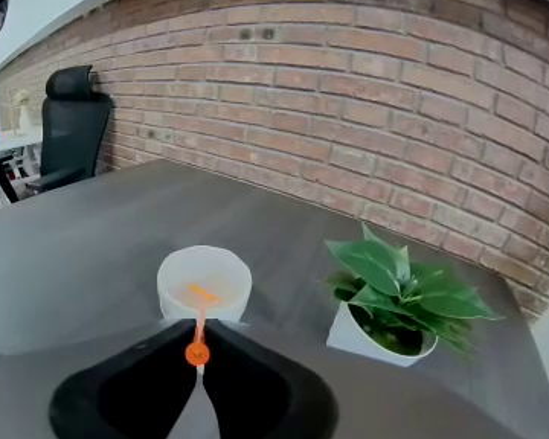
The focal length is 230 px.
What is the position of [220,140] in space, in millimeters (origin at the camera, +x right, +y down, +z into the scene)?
(-163, -250, 693)

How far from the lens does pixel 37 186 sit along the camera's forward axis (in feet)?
1.547

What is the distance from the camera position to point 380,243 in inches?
9.77

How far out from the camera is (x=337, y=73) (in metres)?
0.522

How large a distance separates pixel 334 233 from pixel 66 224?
584mm

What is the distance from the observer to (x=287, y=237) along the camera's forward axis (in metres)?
0.490

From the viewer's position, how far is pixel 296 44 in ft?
1.699

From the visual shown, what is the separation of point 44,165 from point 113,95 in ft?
1.857

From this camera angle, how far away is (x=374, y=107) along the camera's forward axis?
52.7 cm

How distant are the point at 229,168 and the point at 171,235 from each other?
1.218 feet

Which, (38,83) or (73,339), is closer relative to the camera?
(73,339)

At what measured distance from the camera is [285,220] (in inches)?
21.75

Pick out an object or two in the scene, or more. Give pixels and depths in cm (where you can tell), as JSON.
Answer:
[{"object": "cup", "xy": [176, 304]}, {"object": "stick", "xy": [202, 319]}, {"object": "small potted plant", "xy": [400, 299], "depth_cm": 21.4}]

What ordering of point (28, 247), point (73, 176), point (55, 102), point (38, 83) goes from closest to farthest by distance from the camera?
point (28, 247)
point (73, 176)
point (55, 102)
point (38, 83)

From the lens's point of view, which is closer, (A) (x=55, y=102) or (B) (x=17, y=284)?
(B) (x=17, y=284)

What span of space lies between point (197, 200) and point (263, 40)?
470 millimetres

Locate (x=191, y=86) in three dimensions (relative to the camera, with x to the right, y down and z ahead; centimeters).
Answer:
(-25.1, -43.9, 65.0)

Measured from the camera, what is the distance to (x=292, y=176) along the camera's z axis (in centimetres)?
66.0
